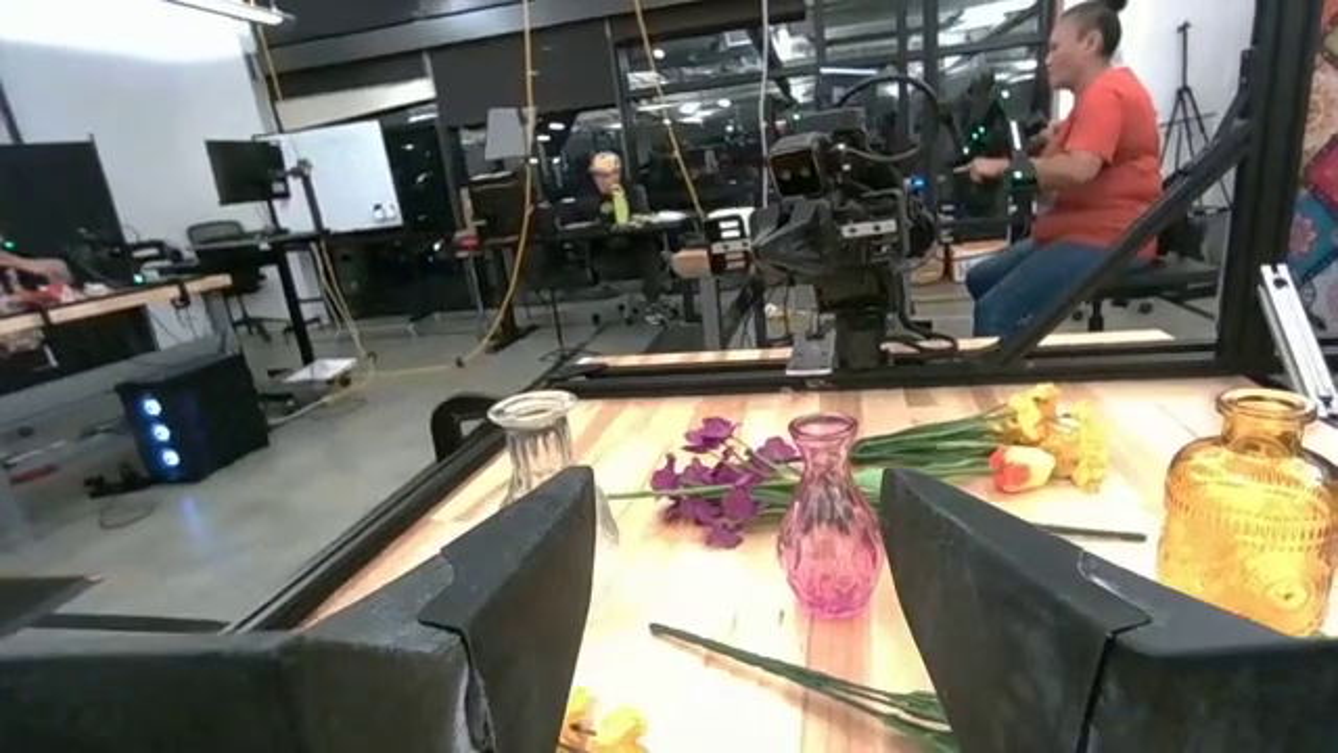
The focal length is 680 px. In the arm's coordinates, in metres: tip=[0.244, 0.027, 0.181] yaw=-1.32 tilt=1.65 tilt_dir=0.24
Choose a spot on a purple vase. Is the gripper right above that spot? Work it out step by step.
Purple vase: at (828, 544)
Spot straight below the gripper: below the picture
Error right in the picture ≈ 0.060 m
Error up in the picture ≈ 0.233 m
Picture right, in the arm's axes = (cos(yaw), sin(yaw)) = (cos(-1.32), sin(-1.32)) = (0.248, -0.969)
Picture up, in the arm's axes = (-sin(yaw), cos(yaw)) = (0.969, 0.248)
Move = error right × picture right + error up × picture up = 0.060 × (0.248, -0.969) + 0.233 × (0.969, 0.248) = (0.241, 0.000) m
Goal = tip + move = (0.244, 0.027) + (0.241, 0.000) = (0.485, 0.027) m
Distance to move = √(0.241² + 0.000²) = 0.241 m
Lined up (within 0.02 m)? 0.241 ≥ 0.02, so no
